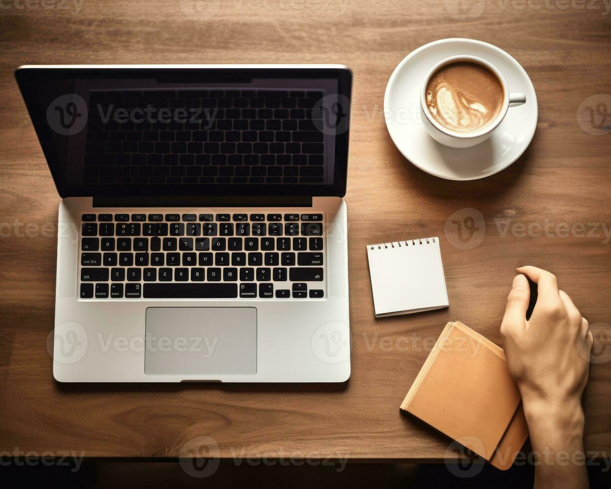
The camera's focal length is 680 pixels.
Determine whether the white coffee cup @ x=472, y=135 is wider than 0.23 m.
Answer:
no
Looking at the picture, what's the actual width of the open laptop @ x=198, y=221?
Answer:
about 0.325 m
How wide must the gripper open to fit around the white saucer @ x=443, y=154?
Answer:
about 0.155 m
